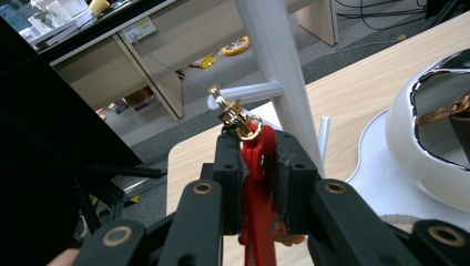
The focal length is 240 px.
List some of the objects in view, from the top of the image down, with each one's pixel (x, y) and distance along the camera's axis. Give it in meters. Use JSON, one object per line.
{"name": "white glossy container", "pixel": [61, 14], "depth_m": 1.359}
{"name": "white rack stand", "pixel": [265, 22], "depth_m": 0.102}
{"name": "white glossy container", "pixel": [30, 33], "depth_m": 1.400}
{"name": "orange round object", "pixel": [242, 44], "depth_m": 2.098}
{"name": "brown leather strap", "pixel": [461, 105], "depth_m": 0.155}
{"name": "black monitor", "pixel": [49, 134], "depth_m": 0.983}
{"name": "white glossy container", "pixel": [432, 157], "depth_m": 0.166}
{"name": "white tray", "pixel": [385, 187], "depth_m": 0.239}

